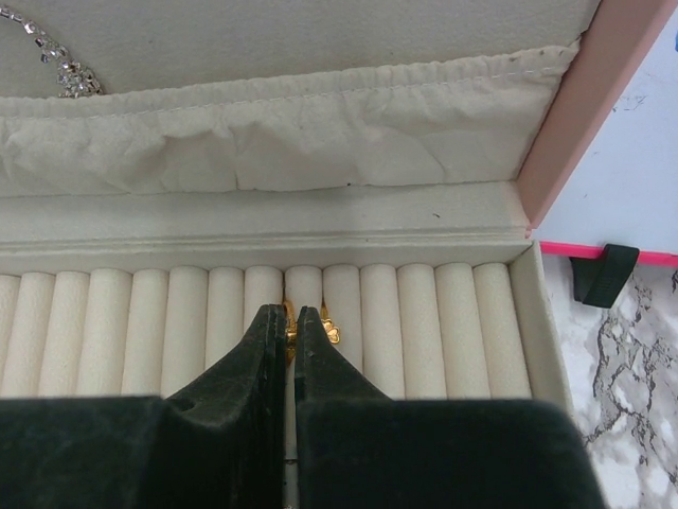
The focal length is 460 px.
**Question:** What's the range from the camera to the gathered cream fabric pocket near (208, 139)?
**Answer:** Around 4.9in.

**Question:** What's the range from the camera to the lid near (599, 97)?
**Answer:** Around 4.5in.

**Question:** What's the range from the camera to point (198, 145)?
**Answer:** Around 5.0in.

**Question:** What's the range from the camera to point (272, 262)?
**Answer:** Around 6.2in.

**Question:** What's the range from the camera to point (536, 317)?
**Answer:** Around 5.8in.

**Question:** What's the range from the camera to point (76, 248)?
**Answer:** Around 6.0in.

